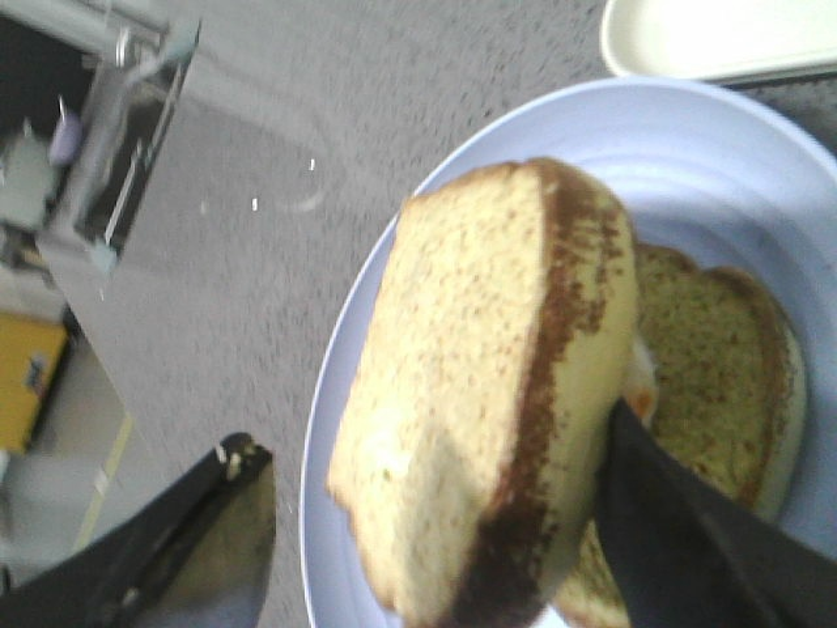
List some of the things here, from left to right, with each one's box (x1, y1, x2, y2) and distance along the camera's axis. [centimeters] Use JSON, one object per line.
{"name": "light blue plate", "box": [299, 78, 837, 628], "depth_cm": 18.2}
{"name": "white plastic tray", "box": [600, 0, 837, 81], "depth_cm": 21.0}

